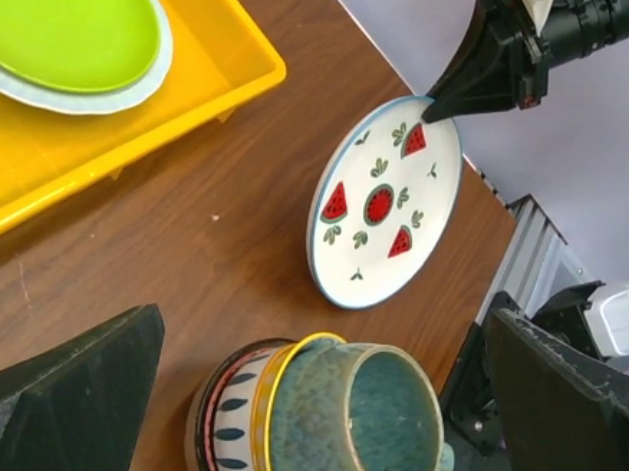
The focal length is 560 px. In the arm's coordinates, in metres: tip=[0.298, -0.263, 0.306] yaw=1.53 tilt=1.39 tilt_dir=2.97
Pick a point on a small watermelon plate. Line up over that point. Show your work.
Small watermelon plate: at (387, 193)
Where the gripper would land: (71, 446)
Gap right in the picture ~ 0.206 m
Gap up in the picture ~ 0.228 m
Picture right, in the arm's axes = (cos(yaw), sin(yaw)) = (cos(1.53), sin(1.53)) = (0.041, 0.999)
Picture up, in the arm's axes = (-sin(yaw), cos(yaw)) = (-0.999, 0.041)
Move = gap right * picture right + gap up * picture up = 0.206 * (0.041, 0.999) + 0.228 * (-0.999, 0.041) = (-0.219, 0.215) m
New position = tip + move = (0.298, -0.263) + (-0.219, 0.215) = (0.079, -0.048) m
Distance to move = sqrt((-0.219)**2 + 0.215**2) = 0.307 m
Lined up before moving (within 0.02 m)? 0.307 >= 0.02, so no
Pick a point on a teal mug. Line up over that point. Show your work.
Teal mug: at (345, 465)
Where the gripper would land: (71, 446)
Gap right in the picture ~ 0.108 m
Gap up in the picture ~ -0.018 m
Picture right, in the arm's axes = (cos(yaw), sin(yaw)) = (cos(1.53), sin(1.53)) = (0.041, 0.999)
Picture up, in the arm's axes = (-sin(yaw), cos(yaw)) = (-0.999, 0.041)
Move = gap right * picture right + gap up * picture up = 0.108 * (0.041, 0.999) + (-0.018) * (-0.999, 0.041) = (0.022, 0.107) m
New position = tip + move = (0.298, -0.263) + (0.022, 0.107) = (0.320, -0.156) m
Distance to move = sqrt(0.022**2 + 0.107**2) = 0.109 m
Lined up before moving (within 0.02 m)? 0.109 >= 0.02, so no
